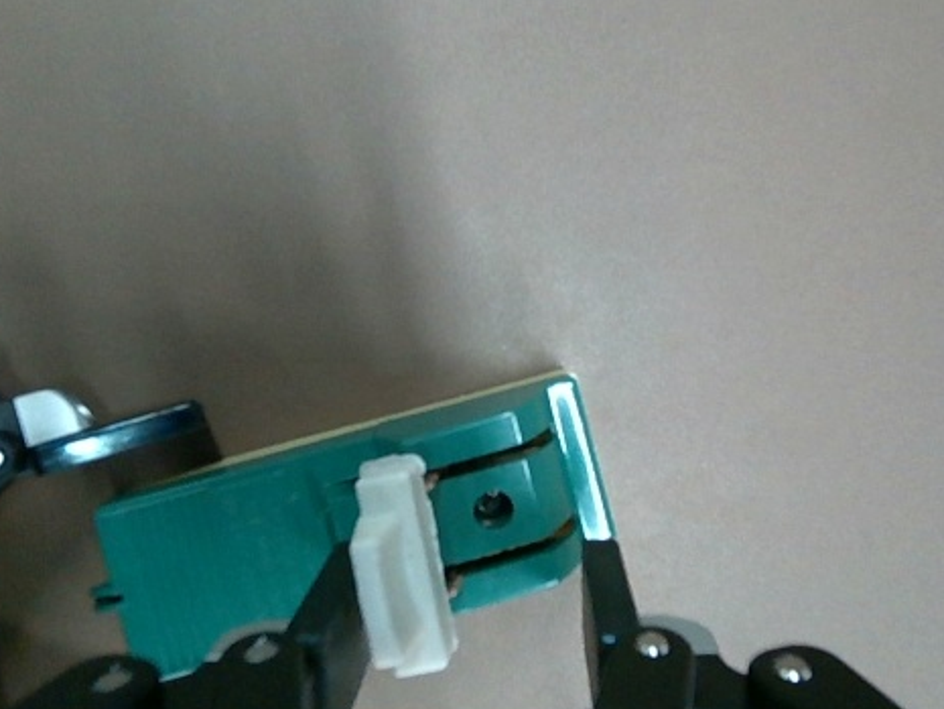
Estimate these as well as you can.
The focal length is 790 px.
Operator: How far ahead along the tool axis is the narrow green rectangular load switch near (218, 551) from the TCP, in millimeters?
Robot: Around 21 mm forward.
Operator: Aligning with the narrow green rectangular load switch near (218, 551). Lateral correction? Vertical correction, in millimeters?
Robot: Needs 62 mm left and 1 mm up to point at the narrow green rectangular load switch near (218, 551).
